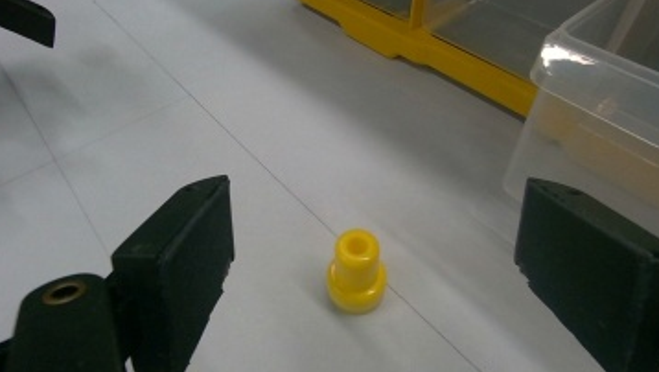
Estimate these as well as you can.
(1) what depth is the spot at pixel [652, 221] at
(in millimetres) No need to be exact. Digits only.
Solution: 138
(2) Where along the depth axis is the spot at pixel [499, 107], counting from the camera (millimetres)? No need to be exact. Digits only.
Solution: 259
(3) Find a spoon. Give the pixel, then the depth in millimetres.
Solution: no spoon in view
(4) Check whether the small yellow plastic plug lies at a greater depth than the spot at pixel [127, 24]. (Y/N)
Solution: N
